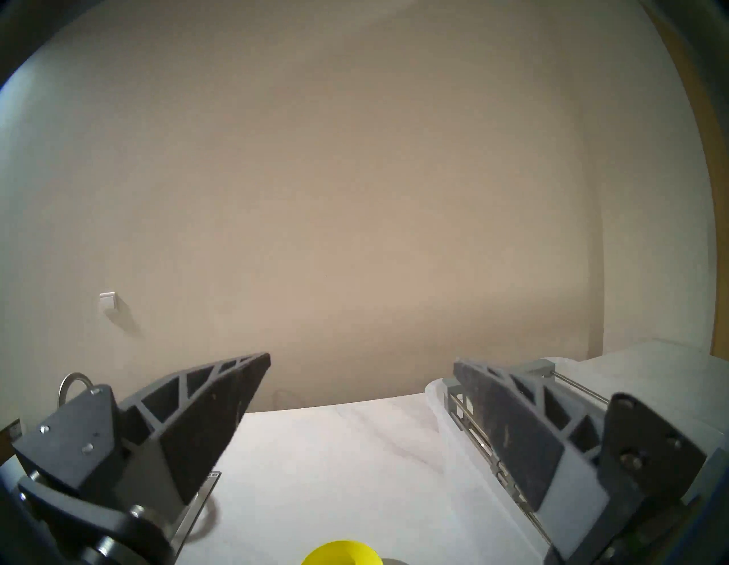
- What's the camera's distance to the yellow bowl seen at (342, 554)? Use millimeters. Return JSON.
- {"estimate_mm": 348}
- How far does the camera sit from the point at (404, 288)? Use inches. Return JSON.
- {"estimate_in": 44.0}
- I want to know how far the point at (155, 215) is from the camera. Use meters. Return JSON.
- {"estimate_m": 0.982}
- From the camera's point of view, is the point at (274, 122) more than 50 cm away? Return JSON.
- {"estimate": true}
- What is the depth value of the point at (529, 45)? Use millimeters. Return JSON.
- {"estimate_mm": 1049}
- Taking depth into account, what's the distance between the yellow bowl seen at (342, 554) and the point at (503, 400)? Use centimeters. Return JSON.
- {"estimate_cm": 46.8}
